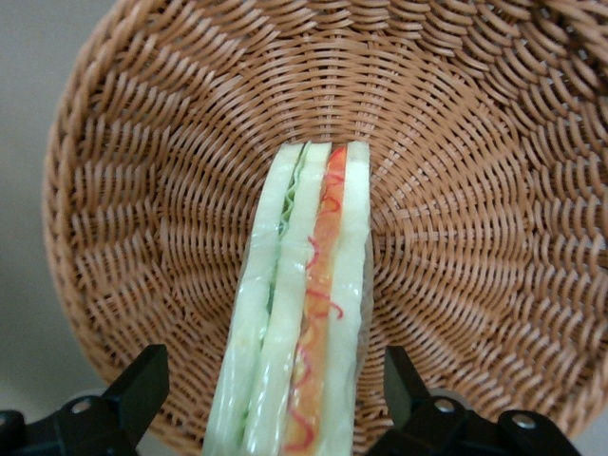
**Question:** If the end effector travels 0.025 m straight along where it's pointed, does it stop short of the basket near (475, 143)?
**Answer:** yes

**Question:** how far sideways is the sandwich near (304, 304) from the tool tip
**Answer:** right 0.011 m

**Question:** Looking at the image, how far left or right of the fingertips is the basket near (475, 143)?
**Answer:** right 0.102 m

